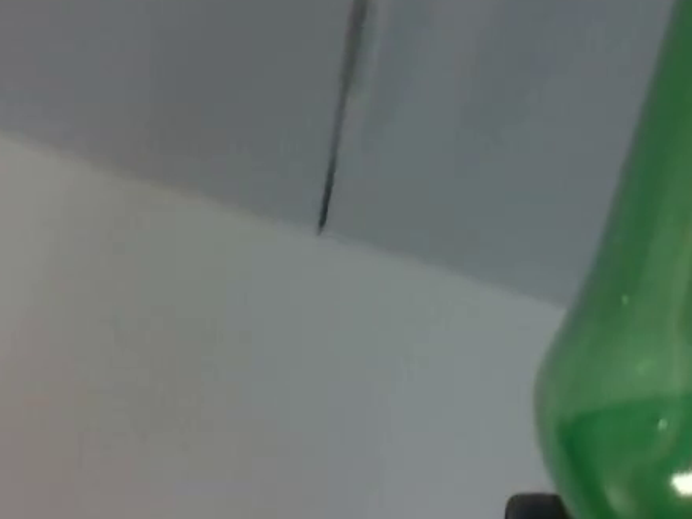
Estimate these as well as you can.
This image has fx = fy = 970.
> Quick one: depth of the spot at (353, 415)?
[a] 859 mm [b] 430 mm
b
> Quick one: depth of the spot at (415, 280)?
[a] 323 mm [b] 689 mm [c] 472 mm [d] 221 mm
c
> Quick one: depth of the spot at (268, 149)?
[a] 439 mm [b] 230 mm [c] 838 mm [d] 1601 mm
a
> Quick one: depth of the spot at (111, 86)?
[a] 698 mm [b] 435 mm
b
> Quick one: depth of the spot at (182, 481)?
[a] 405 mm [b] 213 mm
a
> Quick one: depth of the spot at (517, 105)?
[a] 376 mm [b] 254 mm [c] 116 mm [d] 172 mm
a
